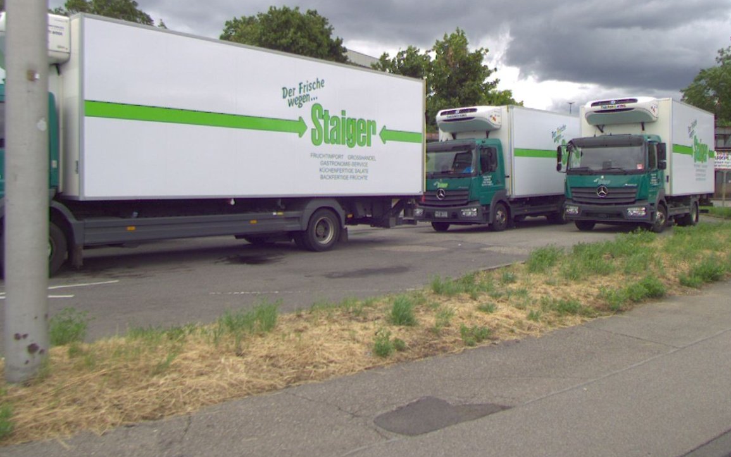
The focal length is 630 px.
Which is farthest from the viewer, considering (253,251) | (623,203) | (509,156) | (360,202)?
(509,156)

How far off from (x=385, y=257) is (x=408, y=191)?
3406mm

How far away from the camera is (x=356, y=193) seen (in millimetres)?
13031

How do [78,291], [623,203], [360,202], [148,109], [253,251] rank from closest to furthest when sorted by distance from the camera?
[78,291], [148,109], [253,251], [360,202], [623,203]

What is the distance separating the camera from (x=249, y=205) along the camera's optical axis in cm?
1216

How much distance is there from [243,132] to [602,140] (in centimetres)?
1016

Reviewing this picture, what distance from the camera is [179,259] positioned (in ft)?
35.8

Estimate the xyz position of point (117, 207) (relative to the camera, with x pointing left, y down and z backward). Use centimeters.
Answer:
(402, -33, -1027)

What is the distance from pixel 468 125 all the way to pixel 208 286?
465 inches

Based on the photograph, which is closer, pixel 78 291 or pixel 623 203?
pixel 78 291

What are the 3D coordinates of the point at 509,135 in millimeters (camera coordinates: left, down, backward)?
(-4149, -2579, -17865)

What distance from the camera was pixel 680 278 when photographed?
8.28m

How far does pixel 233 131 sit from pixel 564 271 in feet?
19.7

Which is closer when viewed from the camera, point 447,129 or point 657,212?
point 657,212

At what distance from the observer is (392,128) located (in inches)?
542

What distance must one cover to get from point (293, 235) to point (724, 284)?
7.75 m

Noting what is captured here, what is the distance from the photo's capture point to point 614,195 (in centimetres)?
1635

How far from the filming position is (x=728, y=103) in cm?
6082

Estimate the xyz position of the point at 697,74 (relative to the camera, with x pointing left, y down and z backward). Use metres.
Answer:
(-33.87, -15.09, -62.56)

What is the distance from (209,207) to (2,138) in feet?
11.3

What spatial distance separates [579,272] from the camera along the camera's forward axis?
7992 millimetres

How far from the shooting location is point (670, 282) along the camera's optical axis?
796cm

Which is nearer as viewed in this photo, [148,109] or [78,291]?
[78,291]
